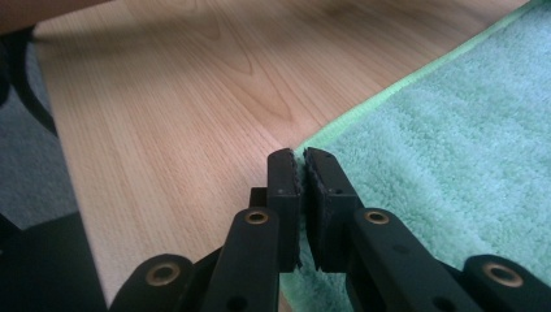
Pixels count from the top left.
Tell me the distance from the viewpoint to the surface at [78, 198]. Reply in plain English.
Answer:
Depth: 11.9 cm.
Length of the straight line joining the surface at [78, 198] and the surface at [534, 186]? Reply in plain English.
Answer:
That's roughly 17.2 cm.
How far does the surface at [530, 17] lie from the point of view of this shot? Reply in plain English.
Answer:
About 18.0 cm.
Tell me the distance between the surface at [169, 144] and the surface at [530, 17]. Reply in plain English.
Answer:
roughly 23.3 cm
